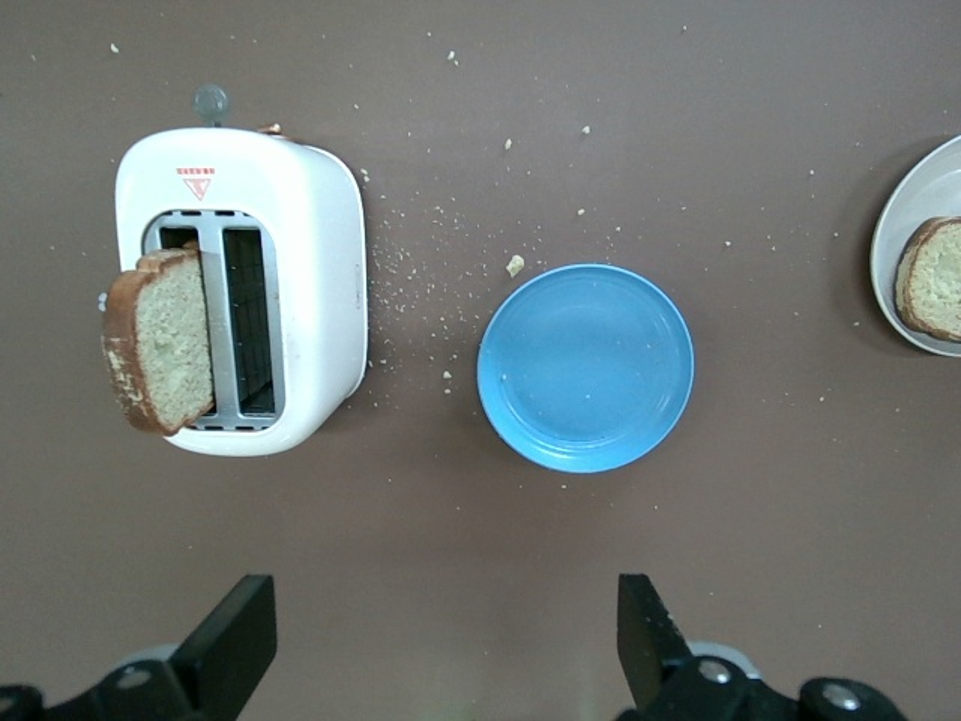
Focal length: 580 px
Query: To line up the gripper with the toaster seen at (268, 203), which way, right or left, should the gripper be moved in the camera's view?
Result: Left
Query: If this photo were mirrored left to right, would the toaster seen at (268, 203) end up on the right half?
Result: Yes
